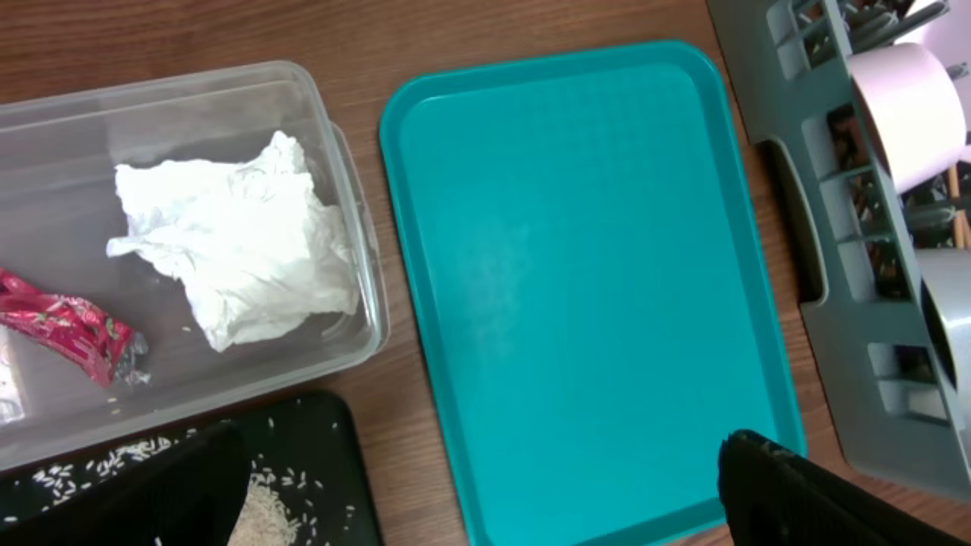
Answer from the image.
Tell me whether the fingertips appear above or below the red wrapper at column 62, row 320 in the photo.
below
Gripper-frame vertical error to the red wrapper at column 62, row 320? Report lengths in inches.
down: 3.8 inches
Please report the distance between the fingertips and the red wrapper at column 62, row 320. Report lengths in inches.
about 14.2 inches
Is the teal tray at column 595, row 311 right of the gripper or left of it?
right
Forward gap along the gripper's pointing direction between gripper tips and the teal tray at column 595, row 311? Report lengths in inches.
about 11.4 inches
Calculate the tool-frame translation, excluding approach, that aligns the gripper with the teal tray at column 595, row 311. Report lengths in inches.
right: 3.6 inches, down: 5.5 inches
